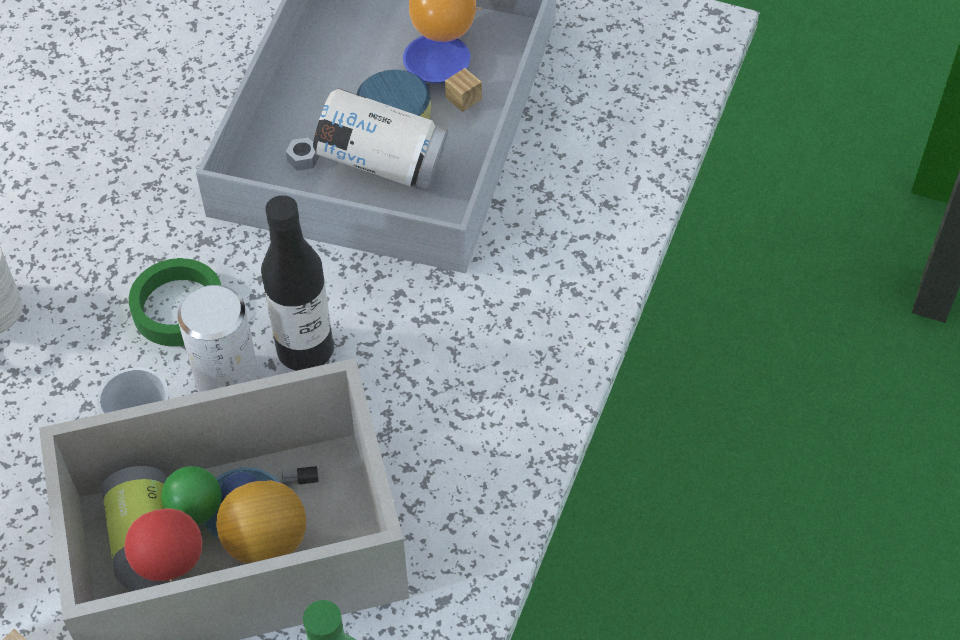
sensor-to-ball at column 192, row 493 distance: 1.5 metres
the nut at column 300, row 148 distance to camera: 1.8 metres
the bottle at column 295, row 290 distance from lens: 1.6 metres
